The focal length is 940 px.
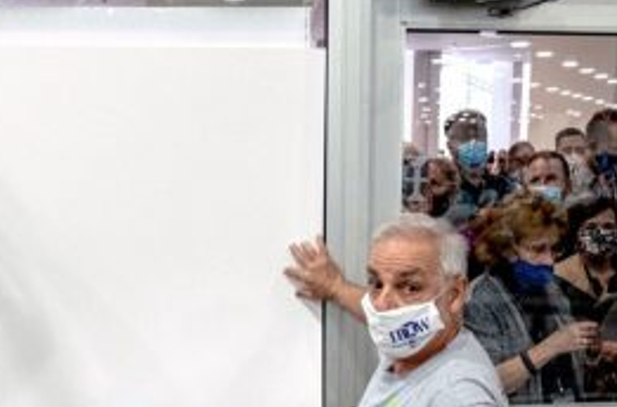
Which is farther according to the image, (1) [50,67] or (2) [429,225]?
(1) [50,67]

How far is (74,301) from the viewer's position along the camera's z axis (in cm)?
210

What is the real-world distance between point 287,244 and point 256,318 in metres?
0.18

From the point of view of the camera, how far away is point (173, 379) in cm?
212

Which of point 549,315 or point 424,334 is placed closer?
point 424,334

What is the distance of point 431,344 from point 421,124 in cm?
83

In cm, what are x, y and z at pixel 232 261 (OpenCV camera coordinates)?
(-17, 13, 212)

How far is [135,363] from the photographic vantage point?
2112mm

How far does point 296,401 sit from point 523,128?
0.87 metres

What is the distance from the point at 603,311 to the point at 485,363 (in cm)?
95

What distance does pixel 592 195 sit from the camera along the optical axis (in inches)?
94.9

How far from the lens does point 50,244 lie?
2.10 metres

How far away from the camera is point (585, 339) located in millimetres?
2424

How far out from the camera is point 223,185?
6.93 ft

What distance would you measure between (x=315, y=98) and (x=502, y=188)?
0.56m

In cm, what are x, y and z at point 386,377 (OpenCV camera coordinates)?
(14, 31, 167)

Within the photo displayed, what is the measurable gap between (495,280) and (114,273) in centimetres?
95

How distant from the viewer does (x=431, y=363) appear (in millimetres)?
1581

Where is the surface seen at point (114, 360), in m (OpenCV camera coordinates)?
(-0.45, 0.36, 2.11)

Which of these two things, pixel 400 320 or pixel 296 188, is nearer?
pixel 400 320

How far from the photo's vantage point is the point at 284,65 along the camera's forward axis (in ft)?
6.93
